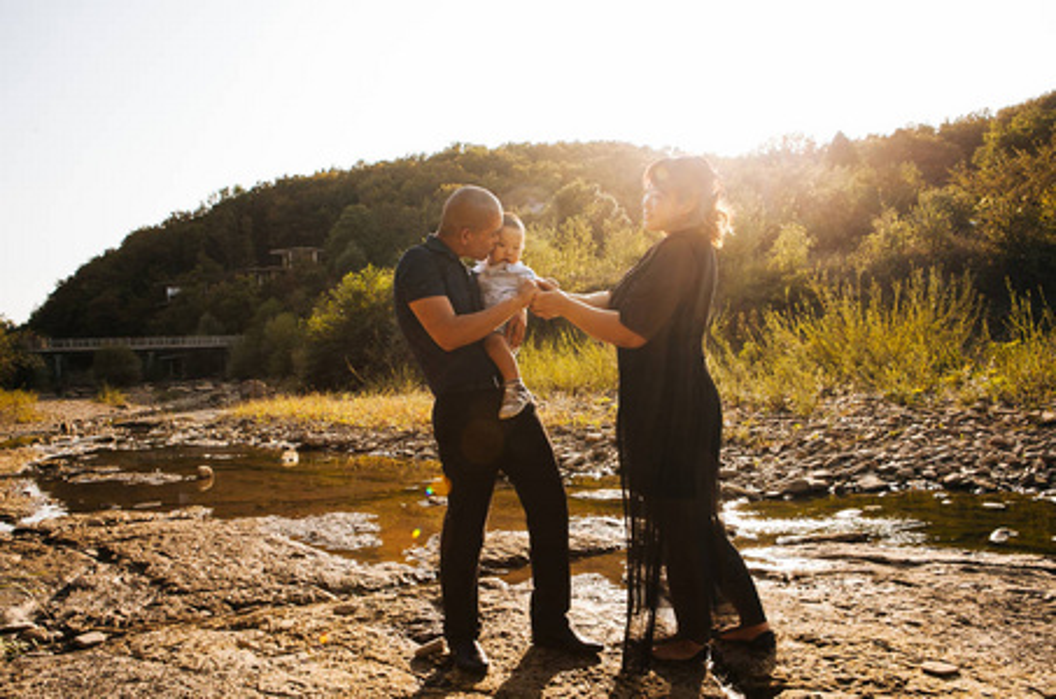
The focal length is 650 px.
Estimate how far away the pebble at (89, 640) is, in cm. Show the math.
Edge pixels: (72, 643), (107, 634)
Physical size ≈ 16.3 cm
Size in the image = sqrt((107 - 72)^2 + (643 - 634)^2) = 36 px
Distance = focal length * physical size / size in the image = 650 * 16.3 / 36 = 294.3 cm
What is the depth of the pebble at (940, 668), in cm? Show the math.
Edge pixels: (920, 666), (960, 672)
Physical size ≈ 14.1 cm
Size in the image = sqrt((960 - 920)^2 + (672 - 666)^2) = 40 px
Distance = focal length * physical size / size in the image = 650 * 14.1 / 40 = 229.1 cm
